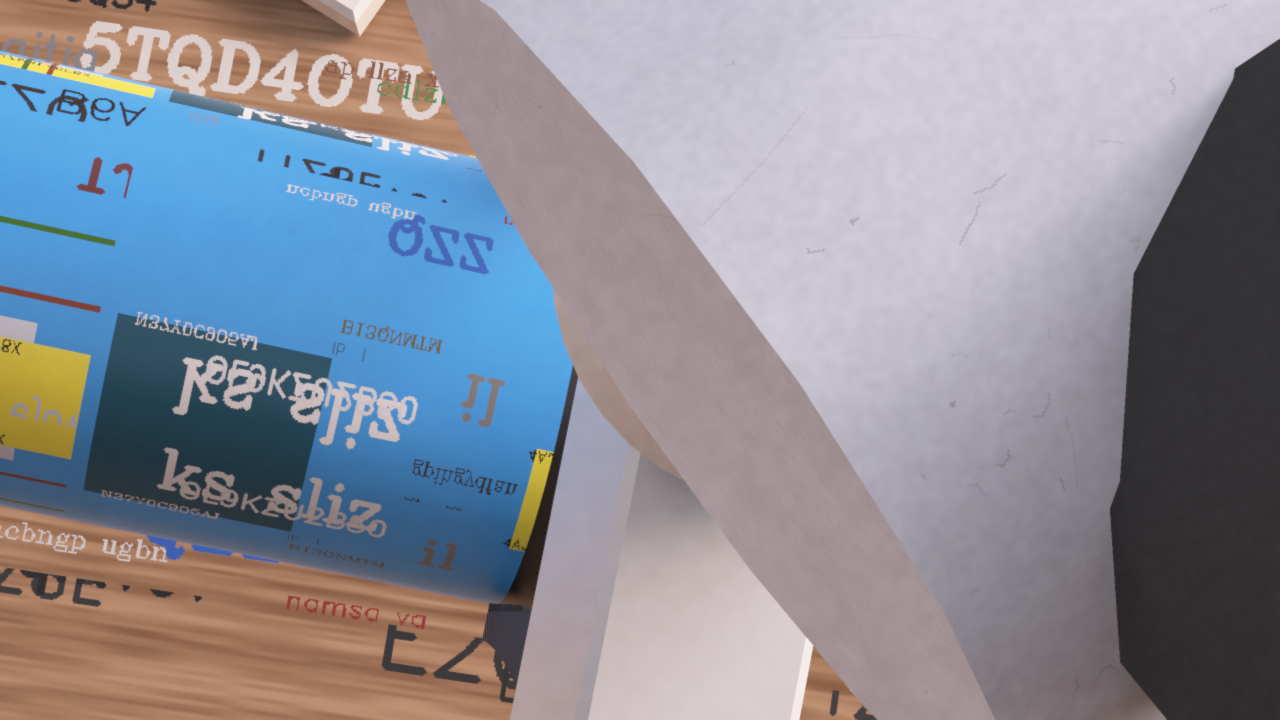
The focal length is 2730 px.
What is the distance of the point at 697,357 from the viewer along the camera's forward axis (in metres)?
0.173

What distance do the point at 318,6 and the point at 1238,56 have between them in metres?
0.586

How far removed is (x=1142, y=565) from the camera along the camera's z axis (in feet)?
0.505

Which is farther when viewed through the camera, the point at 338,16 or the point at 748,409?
the point at 338,16

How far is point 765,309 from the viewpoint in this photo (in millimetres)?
149

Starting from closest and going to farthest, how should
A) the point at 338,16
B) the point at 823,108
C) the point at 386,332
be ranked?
the point at 823,108, the point at 386,332, the point at 338,16

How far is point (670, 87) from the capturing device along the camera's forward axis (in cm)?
15.4

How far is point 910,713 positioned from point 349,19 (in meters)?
0.548

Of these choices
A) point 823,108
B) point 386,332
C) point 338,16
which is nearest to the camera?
point 823,108

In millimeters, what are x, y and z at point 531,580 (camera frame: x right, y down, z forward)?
(-18, 37, 463)

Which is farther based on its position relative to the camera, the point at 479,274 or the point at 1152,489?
the point at 479,274

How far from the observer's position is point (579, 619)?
1.001ft

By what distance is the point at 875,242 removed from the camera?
15.0 centimetres

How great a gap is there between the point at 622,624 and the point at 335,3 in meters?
0.444

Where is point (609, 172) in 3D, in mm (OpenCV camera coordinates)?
(-2, -11, 160)

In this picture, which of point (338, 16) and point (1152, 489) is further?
point (338, 16)

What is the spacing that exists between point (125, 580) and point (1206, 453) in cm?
57.0

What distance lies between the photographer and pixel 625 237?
169 mm

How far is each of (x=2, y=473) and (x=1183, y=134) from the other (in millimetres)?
327

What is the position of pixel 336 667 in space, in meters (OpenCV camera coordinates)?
(-0.076, 0.077, 0.688)

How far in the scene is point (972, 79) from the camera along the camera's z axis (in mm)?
152

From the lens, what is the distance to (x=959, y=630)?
0.154m

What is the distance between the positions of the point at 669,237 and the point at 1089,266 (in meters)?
0.024
